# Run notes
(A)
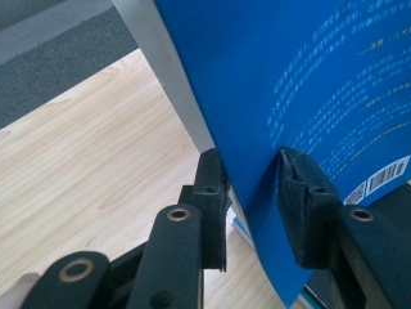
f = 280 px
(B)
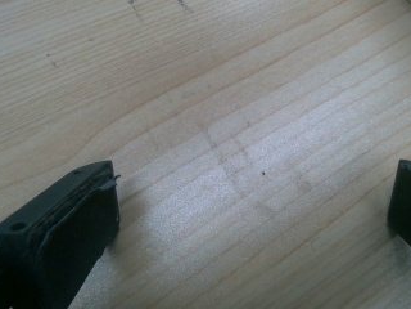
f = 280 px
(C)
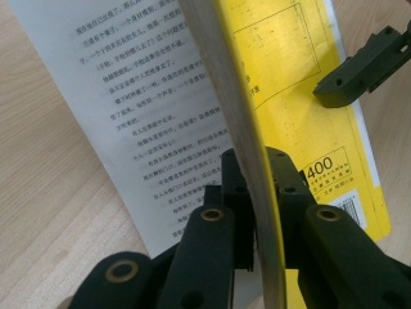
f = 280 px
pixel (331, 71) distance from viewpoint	130 mm
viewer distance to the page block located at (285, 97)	137 mm
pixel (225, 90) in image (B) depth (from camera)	114 mm
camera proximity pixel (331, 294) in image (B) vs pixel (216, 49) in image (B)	Pixel (331, 294) in image (B)
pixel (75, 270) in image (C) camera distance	177 mm
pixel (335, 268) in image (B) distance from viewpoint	90 mm
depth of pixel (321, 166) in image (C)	151 mm
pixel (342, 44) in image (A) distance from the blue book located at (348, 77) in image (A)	21 mm
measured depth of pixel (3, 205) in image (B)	104 mm
